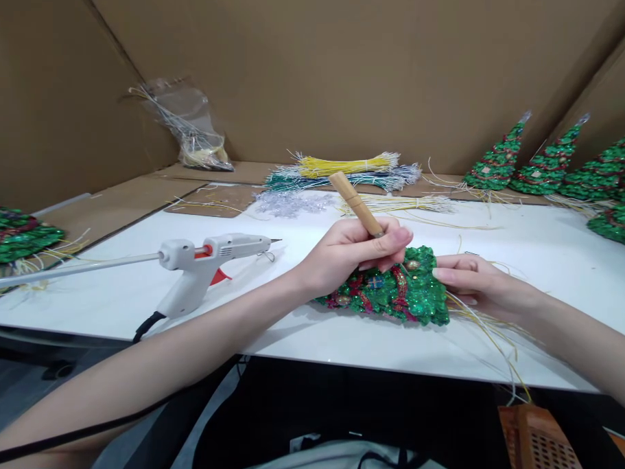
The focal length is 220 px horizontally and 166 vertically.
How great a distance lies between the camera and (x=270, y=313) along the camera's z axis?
0.181 meters

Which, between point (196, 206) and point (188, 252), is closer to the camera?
point (188, 252)

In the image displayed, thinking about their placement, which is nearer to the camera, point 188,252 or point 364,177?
point 188,252

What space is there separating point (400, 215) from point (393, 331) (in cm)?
27.2

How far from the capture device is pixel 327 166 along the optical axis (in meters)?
0.511

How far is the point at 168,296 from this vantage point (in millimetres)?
250

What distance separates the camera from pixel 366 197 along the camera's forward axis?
0.435 meters

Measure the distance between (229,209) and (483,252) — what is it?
0.456 metres

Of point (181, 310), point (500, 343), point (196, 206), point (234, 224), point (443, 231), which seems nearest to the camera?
point (500, 343)

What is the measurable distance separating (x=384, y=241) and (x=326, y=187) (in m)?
0.399

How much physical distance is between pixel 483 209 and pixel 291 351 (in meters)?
0.452

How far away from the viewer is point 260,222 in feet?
1.347

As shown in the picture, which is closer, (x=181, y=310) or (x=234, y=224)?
(x=181, y=310)

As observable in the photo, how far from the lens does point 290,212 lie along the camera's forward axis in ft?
1.406

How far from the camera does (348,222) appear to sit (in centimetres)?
17.2

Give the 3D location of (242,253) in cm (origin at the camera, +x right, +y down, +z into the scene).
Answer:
(-7.8, 3.0, 27.3)

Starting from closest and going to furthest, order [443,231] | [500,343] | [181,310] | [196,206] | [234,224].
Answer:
[500,343] < [181,310] < [443,231] < [234,224] < [196,206]

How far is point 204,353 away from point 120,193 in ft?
1.771

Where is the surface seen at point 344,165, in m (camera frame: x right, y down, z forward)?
(0.078, -0.216, 0.506)

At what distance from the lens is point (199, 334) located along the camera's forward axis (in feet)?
0.603

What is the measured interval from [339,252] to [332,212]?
27.6 cm

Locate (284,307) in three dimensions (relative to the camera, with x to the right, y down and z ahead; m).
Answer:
(-0.021, 0.078, 0.181)

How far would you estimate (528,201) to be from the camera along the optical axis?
381 mm
